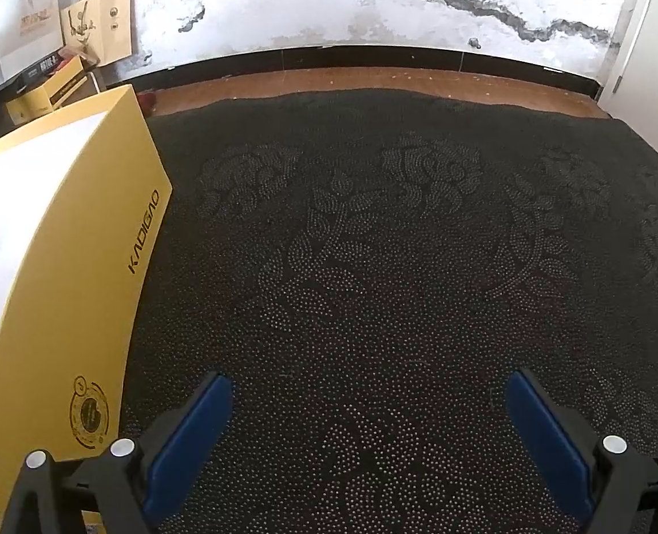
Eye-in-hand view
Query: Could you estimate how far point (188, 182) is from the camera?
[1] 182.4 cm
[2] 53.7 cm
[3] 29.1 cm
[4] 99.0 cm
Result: [3]
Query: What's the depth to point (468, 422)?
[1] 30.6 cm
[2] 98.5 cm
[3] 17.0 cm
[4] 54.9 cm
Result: [3]
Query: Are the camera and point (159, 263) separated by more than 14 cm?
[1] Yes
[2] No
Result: [1]
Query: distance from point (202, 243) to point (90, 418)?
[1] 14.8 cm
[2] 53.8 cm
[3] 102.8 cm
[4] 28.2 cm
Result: [1]
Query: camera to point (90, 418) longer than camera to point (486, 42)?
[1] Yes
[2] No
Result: [2]
